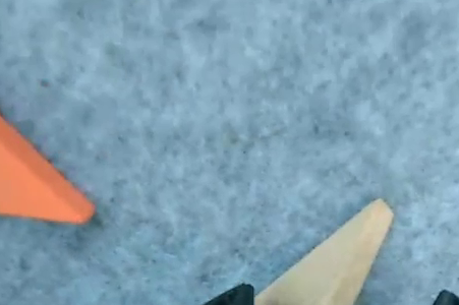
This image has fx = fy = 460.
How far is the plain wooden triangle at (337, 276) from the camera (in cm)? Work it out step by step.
Real size ≈ 1.7 cm
Edge pixels: (314, 248), (355, 299)
Size in the image = sqrt((355 - 314)^2 + (299 - 248)^2) = 65 px
Distance = focal length * real size / size in the image = 460 * 1.7 / 65 = 12.0 cm
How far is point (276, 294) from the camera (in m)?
0.13
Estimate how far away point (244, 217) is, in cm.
12.5
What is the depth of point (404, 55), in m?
0.11
